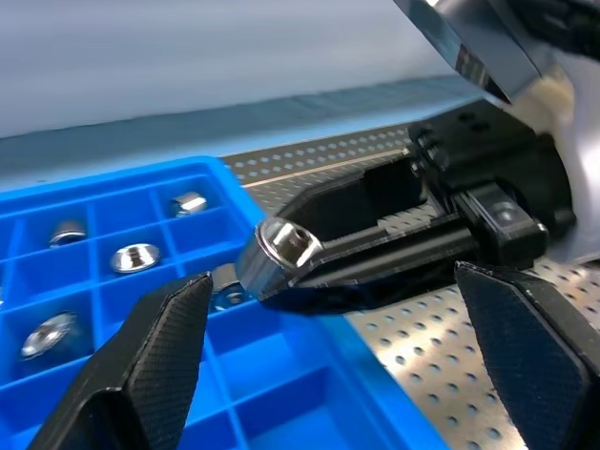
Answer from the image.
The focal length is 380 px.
In the depth comparison of the spot at (x=234, y=414) and the spot at (x=70, y=333), the closer one is the spot at (x=234, y=414).
Looking through the camera, the spot at (x=555, y=211) is about 4.6 inches away.
Going straight from the spot at (x=225, y=175) to the spot at (x=70, y=333) covers 6.7 inches.
Between the spot at (x=531, y=257) and the spot at (x=449, y=401), the nearer to the camera turns out to be the spot at (x=531, y=257).
Measured in 3D, the distance from the spot at (x=449, y=401) to the spot at (x=465, y=374) is 1.0 inches.
The camera depth at the spot at (x=225, y=175) is 13.0 inches.
The spot at (x=465, y=374) is at a depth of 9.2 inches.
